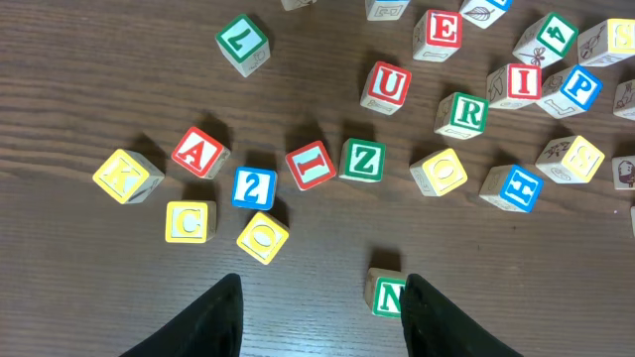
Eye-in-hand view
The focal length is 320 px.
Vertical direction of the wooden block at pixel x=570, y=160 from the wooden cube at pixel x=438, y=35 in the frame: down
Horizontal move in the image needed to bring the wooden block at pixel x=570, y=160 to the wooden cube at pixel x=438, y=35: left.
